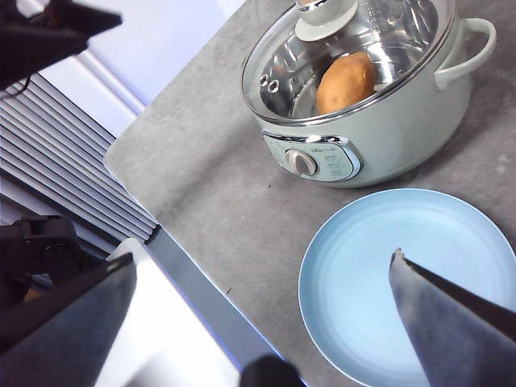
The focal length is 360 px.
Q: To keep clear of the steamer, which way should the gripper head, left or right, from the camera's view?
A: left
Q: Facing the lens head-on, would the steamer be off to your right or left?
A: left
